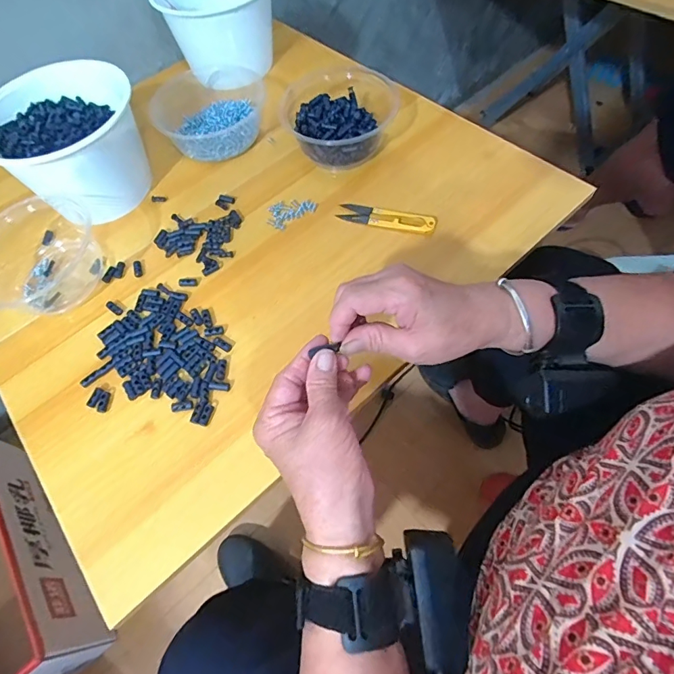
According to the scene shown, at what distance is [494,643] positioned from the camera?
22.8cm

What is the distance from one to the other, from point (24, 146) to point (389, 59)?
69.6 cm

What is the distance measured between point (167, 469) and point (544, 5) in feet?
3.523

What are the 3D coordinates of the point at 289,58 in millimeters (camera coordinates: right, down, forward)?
(-68, -389, 577)

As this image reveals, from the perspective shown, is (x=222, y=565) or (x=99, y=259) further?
(x=222, y=565)

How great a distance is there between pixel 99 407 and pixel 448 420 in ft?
2.027

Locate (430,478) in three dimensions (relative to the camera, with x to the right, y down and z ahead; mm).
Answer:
(164, 248, 800)

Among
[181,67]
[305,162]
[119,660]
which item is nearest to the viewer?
[305,162]

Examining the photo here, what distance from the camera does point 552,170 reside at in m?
0.467

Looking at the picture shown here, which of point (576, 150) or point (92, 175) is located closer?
point (92, 175)

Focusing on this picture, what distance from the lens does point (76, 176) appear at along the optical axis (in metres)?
0.422

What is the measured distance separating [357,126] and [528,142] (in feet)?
2.501

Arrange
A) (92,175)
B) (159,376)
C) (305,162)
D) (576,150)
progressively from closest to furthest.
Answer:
(159,376), (92,175), (305,162), (576,150)

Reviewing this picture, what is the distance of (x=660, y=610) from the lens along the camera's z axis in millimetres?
188

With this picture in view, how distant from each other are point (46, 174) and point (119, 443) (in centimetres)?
27.5

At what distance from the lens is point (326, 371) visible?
0.292 metres

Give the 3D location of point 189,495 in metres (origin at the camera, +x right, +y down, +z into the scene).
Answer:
(-0.120, 0.127, 0.355)

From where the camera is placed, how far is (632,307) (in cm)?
31.0

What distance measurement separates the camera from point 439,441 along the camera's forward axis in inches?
32.35

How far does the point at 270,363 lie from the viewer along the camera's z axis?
0.399 metres

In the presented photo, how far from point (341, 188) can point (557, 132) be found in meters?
0.796

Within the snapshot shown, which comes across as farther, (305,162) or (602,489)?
(305,162)

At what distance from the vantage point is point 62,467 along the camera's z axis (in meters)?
0.361
